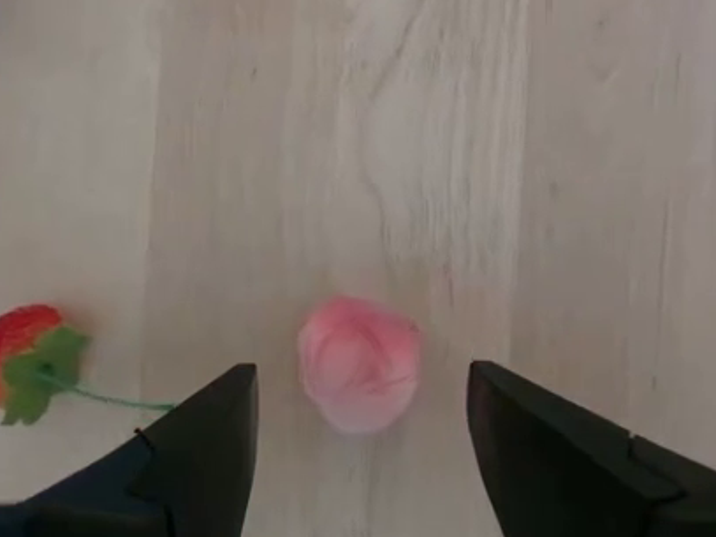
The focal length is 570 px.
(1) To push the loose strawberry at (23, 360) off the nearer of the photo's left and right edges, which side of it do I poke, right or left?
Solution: right
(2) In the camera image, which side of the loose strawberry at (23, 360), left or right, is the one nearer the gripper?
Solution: right
